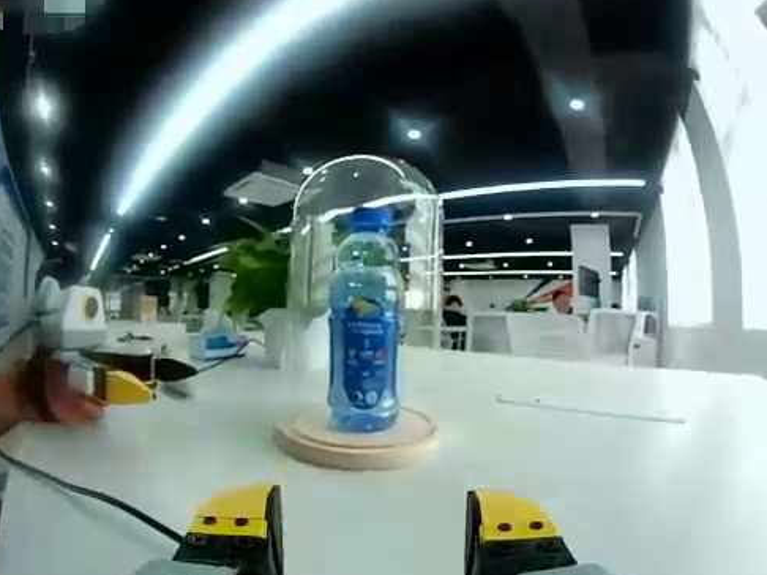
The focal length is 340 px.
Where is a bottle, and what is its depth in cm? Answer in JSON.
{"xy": [365, 297], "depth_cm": 28.5}
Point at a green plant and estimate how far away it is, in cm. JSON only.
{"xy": [256, 258], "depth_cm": 54.6}
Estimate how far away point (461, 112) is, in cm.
252.5
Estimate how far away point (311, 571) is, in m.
0.13
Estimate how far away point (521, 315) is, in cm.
138.1
